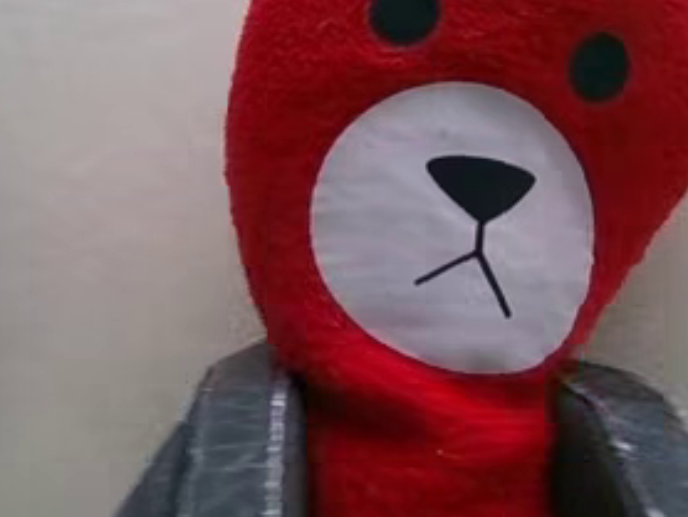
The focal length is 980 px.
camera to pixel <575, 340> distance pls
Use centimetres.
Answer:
8.9
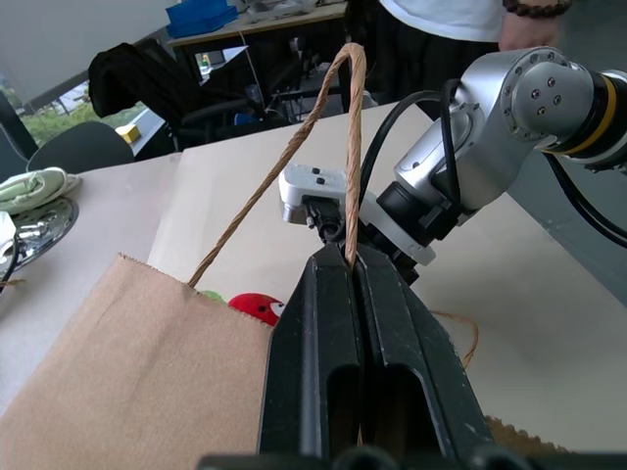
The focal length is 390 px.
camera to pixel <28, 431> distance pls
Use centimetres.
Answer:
10.4
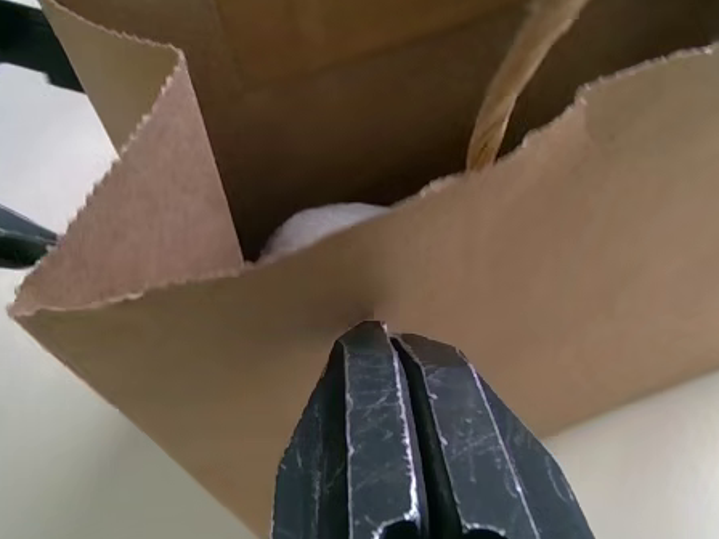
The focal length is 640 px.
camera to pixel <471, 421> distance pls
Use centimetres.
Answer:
6.8
